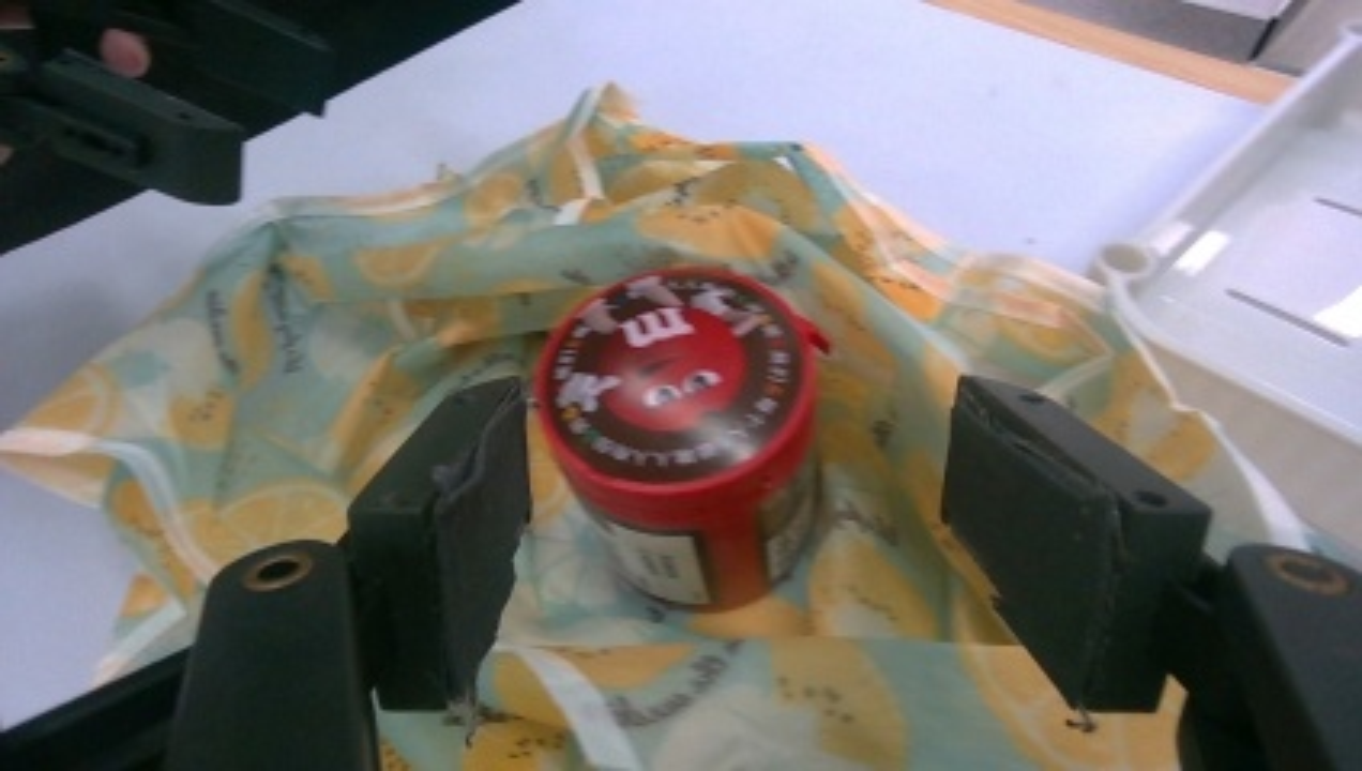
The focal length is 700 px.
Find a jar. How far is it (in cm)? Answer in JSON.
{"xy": [682, 435], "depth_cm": 14.6}
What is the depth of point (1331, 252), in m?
0.241
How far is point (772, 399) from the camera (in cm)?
14.8
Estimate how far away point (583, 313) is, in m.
0.171
